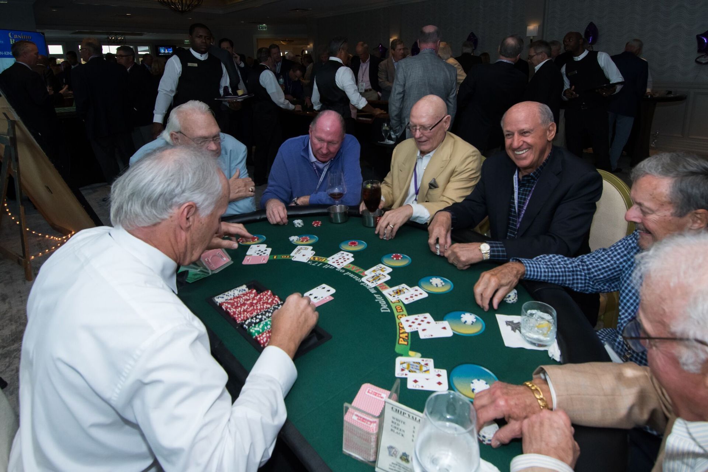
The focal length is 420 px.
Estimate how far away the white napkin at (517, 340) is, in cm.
125.9
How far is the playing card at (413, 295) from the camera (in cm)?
149.6
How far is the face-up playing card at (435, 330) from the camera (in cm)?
129.9
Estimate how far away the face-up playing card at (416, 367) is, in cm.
115.4
